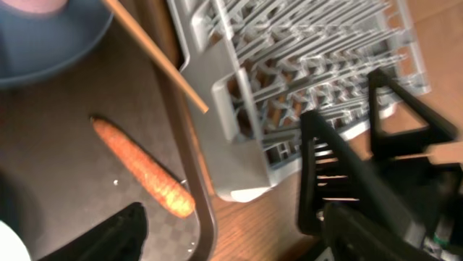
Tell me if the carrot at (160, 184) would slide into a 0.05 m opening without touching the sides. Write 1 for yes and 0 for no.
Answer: 1
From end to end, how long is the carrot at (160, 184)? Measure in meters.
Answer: around 0.127 m
